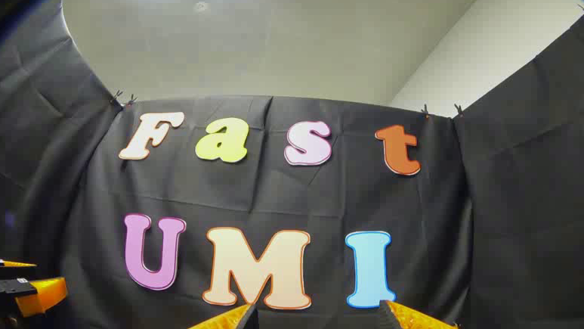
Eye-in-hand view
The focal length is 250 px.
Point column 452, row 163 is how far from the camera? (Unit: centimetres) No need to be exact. Point column 452, row 163 sits about 102 cm away.
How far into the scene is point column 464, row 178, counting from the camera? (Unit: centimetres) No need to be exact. Somewhere near 96 cm.
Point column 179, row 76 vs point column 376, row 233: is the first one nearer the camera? No.
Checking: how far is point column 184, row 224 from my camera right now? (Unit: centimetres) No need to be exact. Roughly 87 cm from the viewpoint.
